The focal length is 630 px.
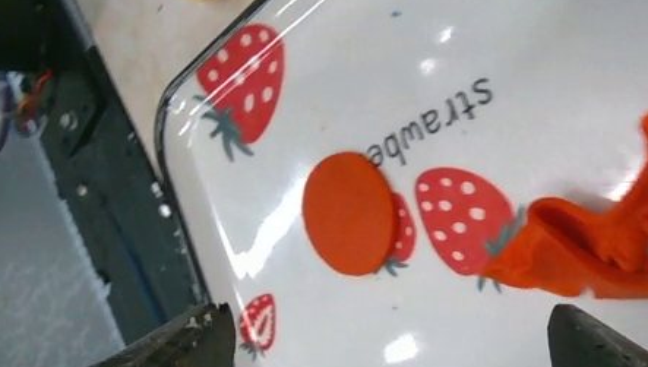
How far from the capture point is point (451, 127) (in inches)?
11.25

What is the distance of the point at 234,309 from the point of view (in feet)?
1.336

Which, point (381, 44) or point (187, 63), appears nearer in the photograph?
point (381, 44)

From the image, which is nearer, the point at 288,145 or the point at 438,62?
the point at 438,62

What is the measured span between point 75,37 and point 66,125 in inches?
2.64

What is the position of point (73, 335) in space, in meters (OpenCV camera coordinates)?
(-0.211, 0.131, 0.561)

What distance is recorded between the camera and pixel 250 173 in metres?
0.388

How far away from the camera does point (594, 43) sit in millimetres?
237

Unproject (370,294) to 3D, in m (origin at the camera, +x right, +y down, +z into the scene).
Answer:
(0.025, 0.058, 0.327)

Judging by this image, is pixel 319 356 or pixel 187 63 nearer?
pixel 319 356

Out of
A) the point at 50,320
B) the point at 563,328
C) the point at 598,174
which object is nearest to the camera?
the point at 563,328

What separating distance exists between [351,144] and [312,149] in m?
0.029

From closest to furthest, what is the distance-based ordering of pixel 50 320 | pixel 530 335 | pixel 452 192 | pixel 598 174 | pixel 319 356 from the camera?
1. pixel 598 174
2. pixel 530 335
3. pixel 452 192
4. pixel 319 356
5. pixel 50 320

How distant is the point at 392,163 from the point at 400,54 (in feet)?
0.169

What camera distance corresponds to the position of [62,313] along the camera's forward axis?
0.571 meters

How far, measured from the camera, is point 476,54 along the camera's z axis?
0.274 m

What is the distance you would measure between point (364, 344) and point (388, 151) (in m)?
0.104

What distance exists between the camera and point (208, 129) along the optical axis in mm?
414

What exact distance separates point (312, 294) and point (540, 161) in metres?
0.158

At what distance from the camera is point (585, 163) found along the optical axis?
24.2 centimetres

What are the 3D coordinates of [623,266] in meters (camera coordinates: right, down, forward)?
(0.111, 0.030, 0.220)

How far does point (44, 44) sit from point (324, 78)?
289mm

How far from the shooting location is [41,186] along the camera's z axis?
22.63 inches
